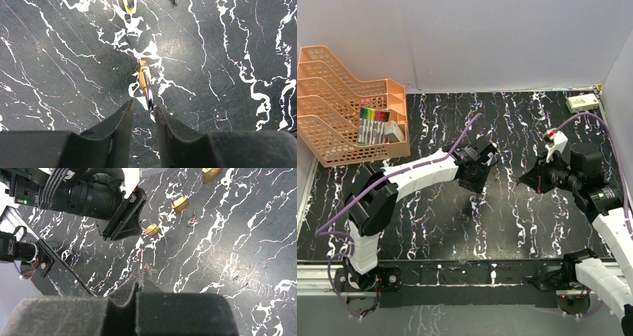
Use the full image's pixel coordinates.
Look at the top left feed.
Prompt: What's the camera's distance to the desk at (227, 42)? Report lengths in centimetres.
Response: Somewhere near 17.8 cm.

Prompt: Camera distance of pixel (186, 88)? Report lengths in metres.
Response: Roughly 0.201 m from the viewpoint.

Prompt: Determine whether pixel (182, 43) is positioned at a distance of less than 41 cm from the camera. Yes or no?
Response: yes

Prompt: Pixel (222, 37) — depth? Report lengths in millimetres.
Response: Depth: 175 mm.

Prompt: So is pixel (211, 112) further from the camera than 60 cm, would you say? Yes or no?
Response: no

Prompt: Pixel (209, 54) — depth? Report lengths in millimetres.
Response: Pixel (209, 54) sits about 183 mm away.

